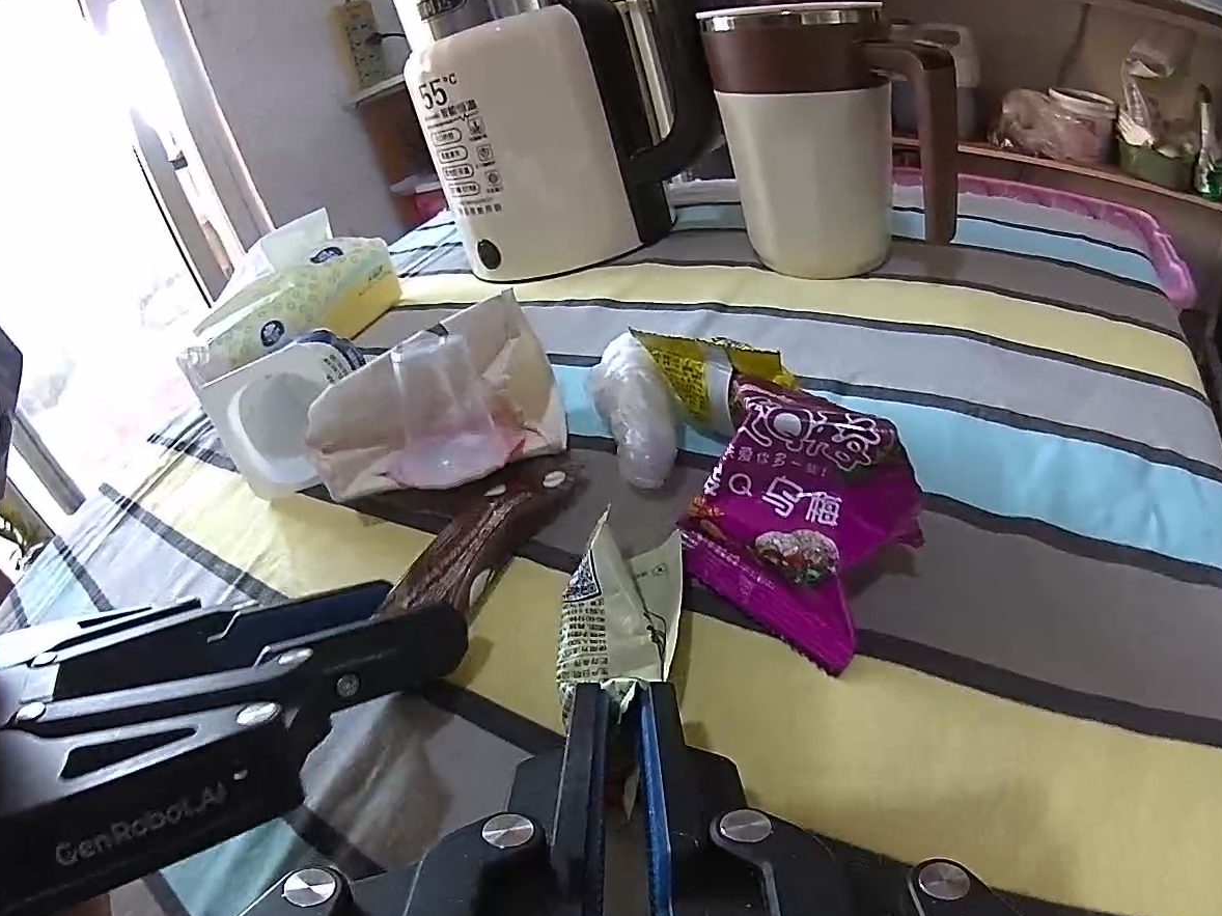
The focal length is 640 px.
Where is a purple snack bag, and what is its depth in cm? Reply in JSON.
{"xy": [813, 482], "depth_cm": 14.3}
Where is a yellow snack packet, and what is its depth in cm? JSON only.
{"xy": [698, 365], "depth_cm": 18.9}
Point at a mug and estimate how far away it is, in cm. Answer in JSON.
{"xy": [802, 75], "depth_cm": 20.4}
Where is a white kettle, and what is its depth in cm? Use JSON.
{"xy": [525, 89], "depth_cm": 27.3}
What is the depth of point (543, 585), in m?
0.183
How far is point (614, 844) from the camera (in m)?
0.125
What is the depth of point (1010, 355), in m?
0.207
